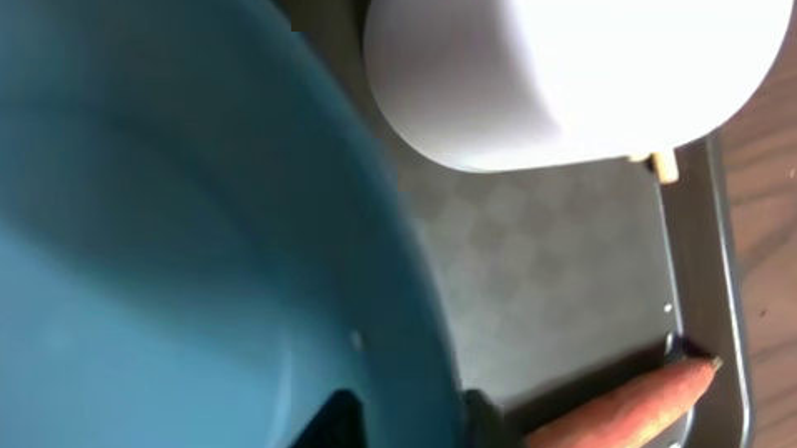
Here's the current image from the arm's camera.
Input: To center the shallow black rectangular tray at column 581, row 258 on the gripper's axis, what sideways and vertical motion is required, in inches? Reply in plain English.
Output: Go 2.5in to the right and 0.8in down.
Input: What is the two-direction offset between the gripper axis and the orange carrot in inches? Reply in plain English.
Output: Just 2.3in to the right and 2.8in down.
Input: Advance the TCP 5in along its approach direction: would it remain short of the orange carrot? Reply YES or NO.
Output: NO
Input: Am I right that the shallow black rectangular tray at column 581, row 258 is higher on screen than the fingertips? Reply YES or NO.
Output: YES.
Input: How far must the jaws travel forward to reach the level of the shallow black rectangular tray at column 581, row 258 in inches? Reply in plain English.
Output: Approx. 3.6in.
